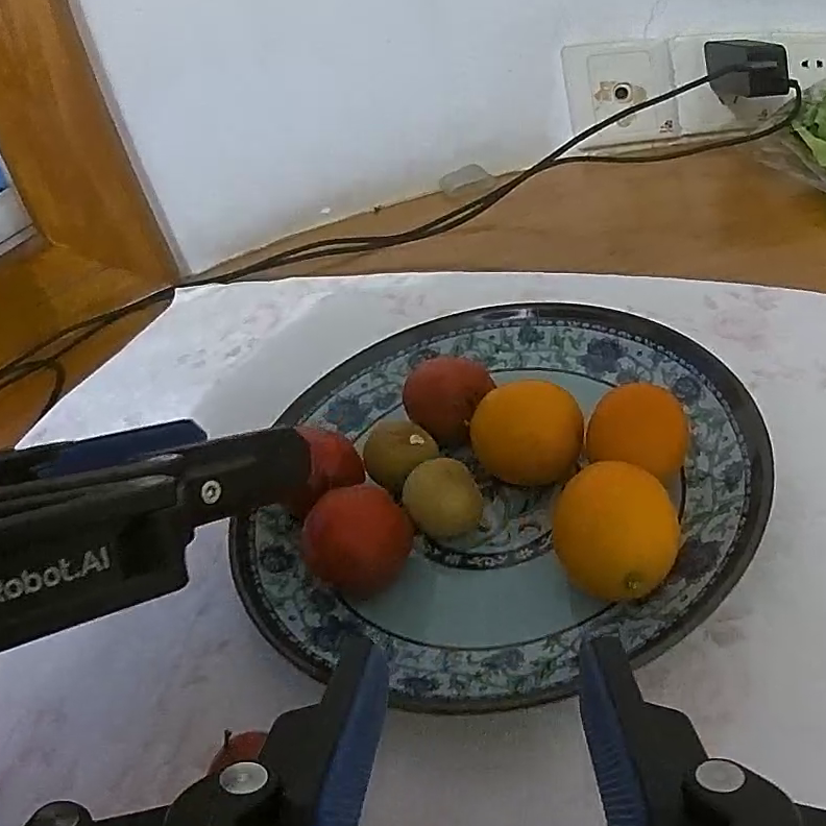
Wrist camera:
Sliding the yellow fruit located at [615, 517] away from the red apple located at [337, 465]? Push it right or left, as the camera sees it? right
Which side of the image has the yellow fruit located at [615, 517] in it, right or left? right
